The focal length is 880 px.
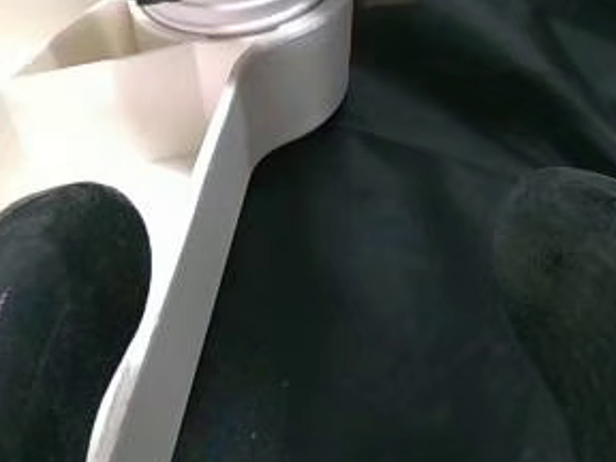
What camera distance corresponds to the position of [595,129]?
221 millimetres

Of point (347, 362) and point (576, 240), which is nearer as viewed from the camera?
point (576, 240)

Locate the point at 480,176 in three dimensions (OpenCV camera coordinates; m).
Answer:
(0.041, -0.013, 0.210)

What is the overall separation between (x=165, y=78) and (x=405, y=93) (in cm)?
6.9

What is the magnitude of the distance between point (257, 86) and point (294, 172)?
0.096 feet

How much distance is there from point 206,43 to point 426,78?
70 mm

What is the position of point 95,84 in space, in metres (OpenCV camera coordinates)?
(-0.047, -0.032, 0.188)

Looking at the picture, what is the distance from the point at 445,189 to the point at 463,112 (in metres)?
0.027

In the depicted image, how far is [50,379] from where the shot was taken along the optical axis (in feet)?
0.223

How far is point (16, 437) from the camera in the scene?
0.204 feet

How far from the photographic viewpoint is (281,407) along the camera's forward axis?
17.1 cm

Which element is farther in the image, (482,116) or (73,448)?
(482,116)

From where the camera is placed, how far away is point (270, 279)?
19.3 cm

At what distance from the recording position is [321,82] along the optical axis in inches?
8.01

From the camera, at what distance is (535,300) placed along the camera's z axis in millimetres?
94

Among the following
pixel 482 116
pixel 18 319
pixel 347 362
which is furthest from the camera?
pixel 482 116

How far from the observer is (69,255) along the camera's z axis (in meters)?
0.079

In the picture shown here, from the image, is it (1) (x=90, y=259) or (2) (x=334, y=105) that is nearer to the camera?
(1) (x=90, y=259)

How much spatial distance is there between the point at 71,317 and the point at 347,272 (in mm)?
123

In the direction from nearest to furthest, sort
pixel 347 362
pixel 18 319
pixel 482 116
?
1. pixel 18 319
2. pixel 347 362
3. pixel 482 116

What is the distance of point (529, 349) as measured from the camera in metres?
0.097

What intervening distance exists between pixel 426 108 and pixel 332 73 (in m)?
0.032

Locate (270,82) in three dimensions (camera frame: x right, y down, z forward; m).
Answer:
(-0.009, -0.033, 0.194)
